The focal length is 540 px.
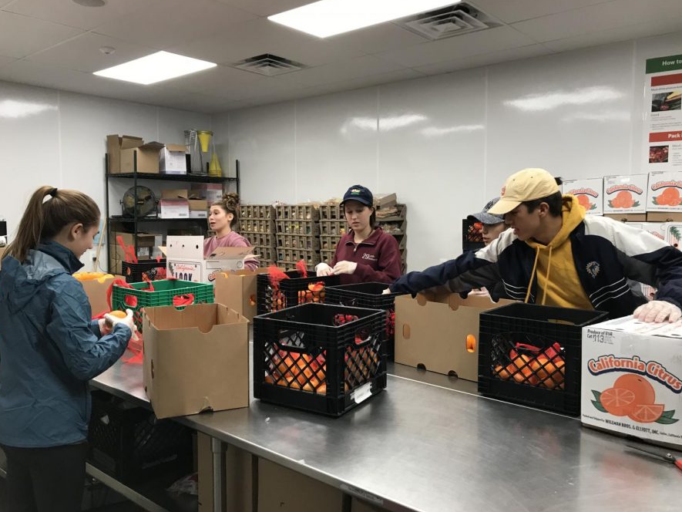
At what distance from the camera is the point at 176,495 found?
2.24 metres

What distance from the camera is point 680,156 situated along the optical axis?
12.4ft

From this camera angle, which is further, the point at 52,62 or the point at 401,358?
the point at 52,62

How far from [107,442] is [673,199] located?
11.6 ft

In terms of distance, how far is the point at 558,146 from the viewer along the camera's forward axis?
4296 millimetres

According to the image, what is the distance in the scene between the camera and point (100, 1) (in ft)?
10.1

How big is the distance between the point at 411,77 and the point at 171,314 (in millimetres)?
3801

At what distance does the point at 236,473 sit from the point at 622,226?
1.51m

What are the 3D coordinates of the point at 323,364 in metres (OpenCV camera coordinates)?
(-0.05, 0.31, 1.55)

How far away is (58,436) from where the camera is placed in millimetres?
1654

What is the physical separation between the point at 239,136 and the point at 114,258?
207cm

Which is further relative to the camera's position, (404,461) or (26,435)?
(26,435)

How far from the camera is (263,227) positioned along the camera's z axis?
19.4 feet

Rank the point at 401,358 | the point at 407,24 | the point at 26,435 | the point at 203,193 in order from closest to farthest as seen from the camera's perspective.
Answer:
1. the point at 26,435
2. the point at 401,358
3. the point at 407,24
4. the point at 203,193

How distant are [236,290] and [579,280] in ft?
4.90

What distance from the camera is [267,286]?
8.24 ft

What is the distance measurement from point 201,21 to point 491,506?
331 centimetres

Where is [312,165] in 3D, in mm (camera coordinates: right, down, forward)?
(-312, -989, 5920)

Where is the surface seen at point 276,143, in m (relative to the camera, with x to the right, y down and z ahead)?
(-0.75, -1.31, 6.27)

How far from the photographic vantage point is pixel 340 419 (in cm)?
155

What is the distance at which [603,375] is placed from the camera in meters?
1.38

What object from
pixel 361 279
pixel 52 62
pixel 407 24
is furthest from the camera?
pixel 52 62

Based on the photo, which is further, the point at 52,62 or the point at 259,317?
the point at 52,62
